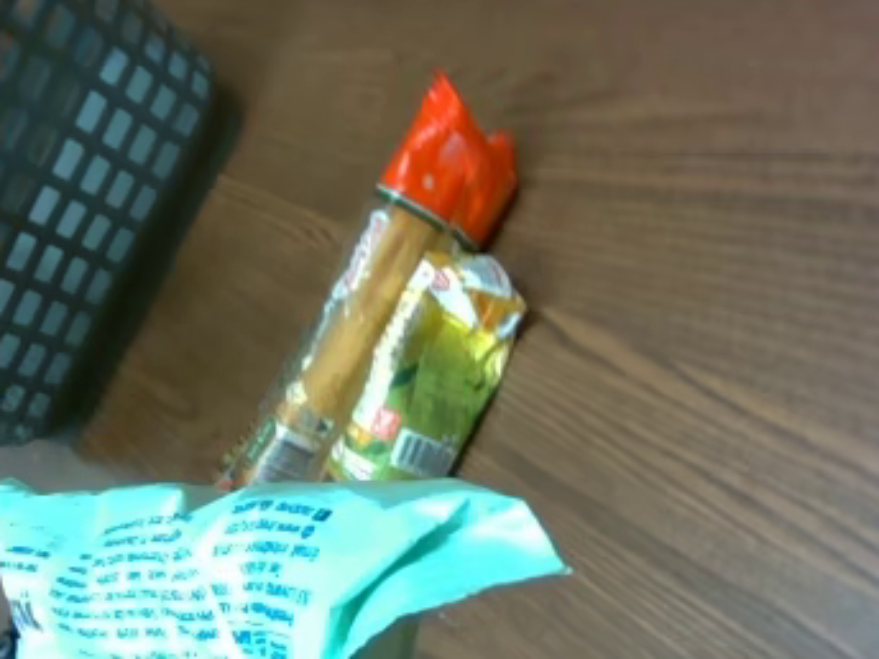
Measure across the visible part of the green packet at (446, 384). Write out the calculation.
Actual size ≈ 6.5 cm
Opposite edges: (377, 350), (487, 405)
Size in the image = √((487 - 377)² + (405 - 350)²) = 123 px
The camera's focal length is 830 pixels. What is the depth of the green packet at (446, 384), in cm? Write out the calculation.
Distance from the camera = focal length × actual size / size in the image = 830 × 6.5 / 123 = 43.9 cm
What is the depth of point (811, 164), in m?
0.36
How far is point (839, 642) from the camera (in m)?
0.30
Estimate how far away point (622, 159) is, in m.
0.42
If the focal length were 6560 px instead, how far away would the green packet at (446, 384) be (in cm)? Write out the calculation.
Distance from the camera = focal length × actual size / size in the image = 6560 × 6.5 / 123 = 346.7 cm
